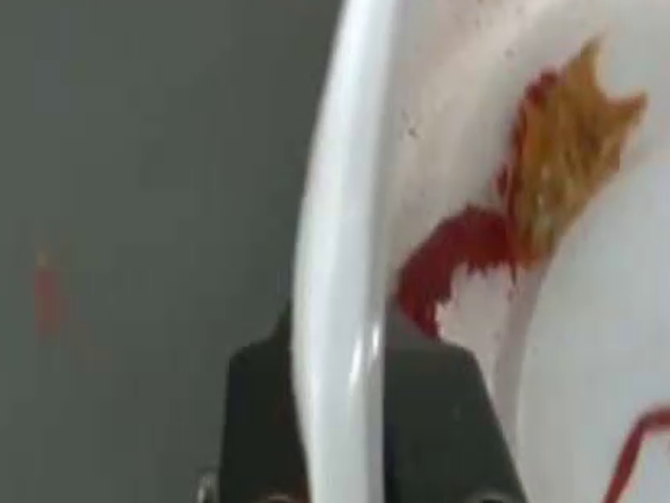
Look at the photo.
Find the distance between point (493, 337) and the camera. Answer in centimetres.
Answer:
18.3 centimetres.
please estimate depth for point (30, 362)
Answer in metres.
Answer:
0.171 metres.
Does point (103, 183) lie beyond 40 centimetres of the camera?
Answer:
Nope.
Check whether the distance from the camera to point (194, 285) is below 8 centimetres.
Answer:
Nope.
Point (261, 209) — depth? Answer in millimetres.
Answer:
200 millimetres.
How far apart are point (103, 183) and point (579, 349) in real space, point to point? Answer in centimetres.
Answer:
11.8 centimetres.
